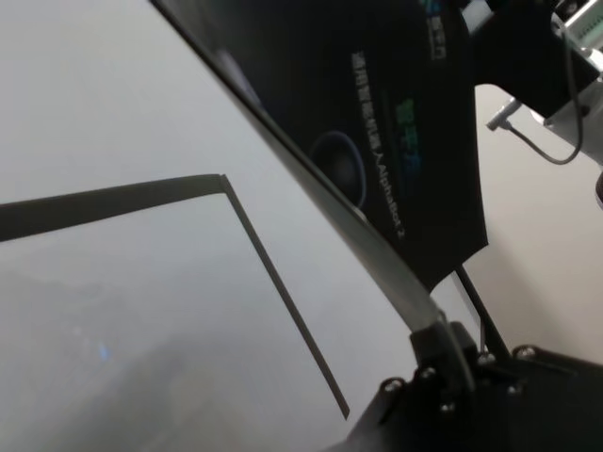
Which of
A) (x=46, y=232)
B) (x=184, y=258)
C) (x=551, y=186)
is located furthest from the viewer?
(x=551, y=186)

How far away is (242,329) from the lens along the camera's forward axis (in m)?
0.353

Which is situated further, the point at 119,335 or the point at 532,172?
the point at 532,172

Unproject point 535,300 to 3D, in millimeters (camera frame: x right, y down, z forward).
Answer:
(579, 164, 1455)

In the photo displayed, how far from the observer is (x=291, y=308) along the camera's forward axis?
0.433m

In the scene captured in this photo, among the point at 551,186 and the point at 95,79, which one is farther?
the point at 551,186

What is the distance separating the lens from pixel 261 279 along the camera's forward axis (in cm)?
40.7

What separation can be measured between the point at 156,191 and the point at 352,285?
1.031 ft

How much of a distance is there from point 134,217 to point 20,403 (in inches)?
4.81

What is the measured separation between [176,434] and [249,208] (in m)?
0.213

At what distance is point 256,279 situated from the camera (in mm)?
401

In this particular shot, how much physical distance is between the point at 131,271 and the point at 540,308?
53.72 inches

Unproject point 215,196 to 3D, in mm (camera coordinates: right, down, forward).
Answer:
(-65, -28, 396)

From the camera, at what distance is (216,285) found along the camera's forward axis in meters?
0.346

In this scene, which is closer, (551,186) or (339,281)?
(339,281)

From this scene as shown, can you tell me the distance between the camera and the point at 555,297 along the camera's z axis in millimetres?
1431

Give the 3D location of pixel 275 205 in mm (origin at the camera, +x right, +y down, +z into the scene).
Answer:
(-29, -27, 493)

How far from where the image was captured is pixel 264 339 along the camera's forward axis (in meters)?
0.373

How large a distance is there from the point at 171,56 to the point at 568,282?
49.79 inches

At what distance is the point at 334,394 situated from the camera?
43.6 centimetres

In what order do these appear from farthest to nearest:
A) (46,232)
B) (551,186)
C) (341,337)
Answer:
1. (551,186)
2. (341,337)
3. (46,232)

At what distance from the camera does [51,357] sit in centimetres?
21.7

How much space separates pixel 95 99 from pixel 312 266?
25.7 cm
